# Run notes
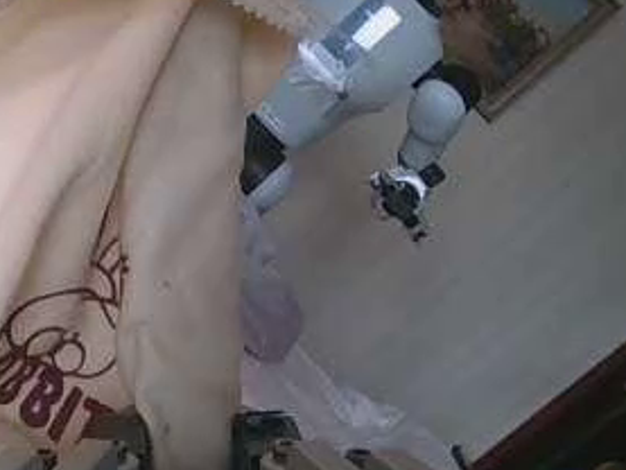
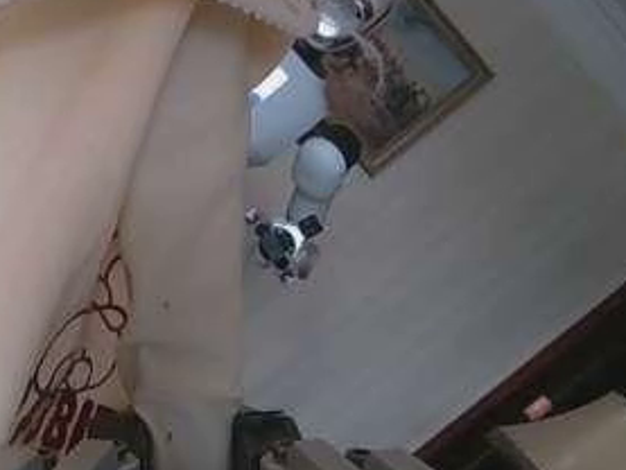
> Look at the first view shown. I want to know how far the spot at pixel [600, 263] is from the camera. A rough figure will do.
12 ft.
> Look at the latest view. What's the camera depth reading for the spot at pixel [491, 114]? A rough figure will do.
12 ft.
